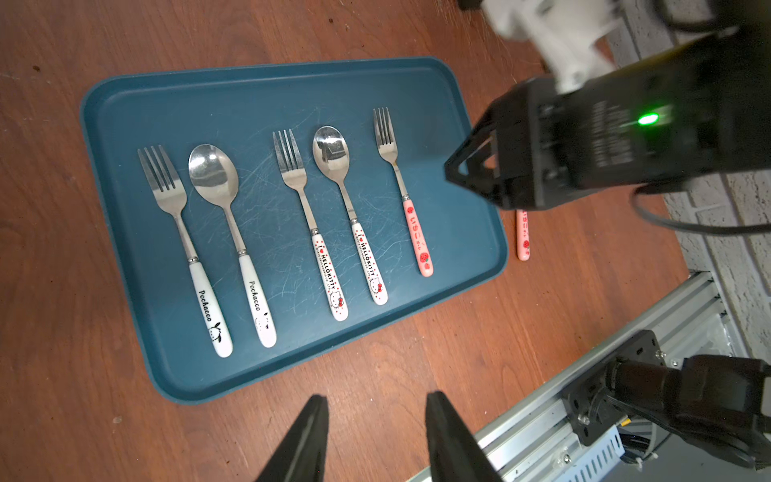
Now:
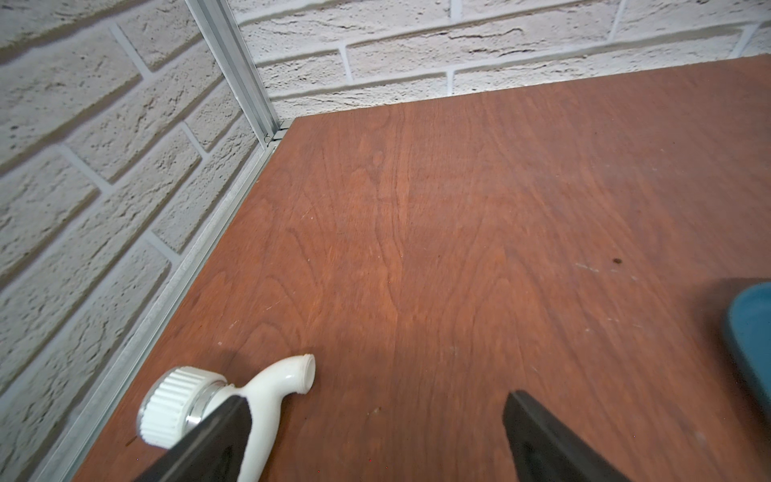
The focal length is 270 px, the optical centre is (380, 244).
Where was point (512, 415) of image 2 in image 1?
on the gripper
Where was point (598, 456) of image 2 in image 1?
on the gripper
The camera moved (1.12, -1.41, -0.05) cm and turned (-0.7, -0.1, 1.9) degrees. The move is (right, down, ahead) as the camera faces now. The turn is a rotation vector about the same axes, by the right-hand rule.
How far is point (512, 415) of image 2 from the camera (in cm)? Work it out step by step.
Same point in image 1: it moves with the camera, so can't triangulate
Depth by eye ≈ 8.8 cm
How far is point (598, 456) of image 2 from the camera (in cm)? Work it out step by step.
Same point in image 1: it moves with the camera, so can't triangulate
Depth by eye ≈ 6.2 cm
